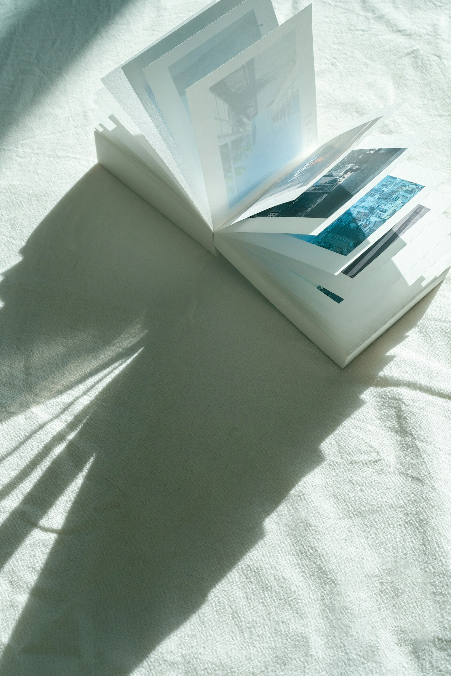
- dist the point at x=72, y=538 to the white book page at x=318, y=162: 14in.
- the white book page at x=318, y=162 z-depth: 27in.
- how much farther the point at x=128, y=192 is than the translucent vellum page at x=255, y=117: 5in.
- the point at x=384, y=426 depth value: 27in.
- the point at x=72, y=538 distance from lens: 26in.
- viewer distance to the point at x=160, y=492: 26in.
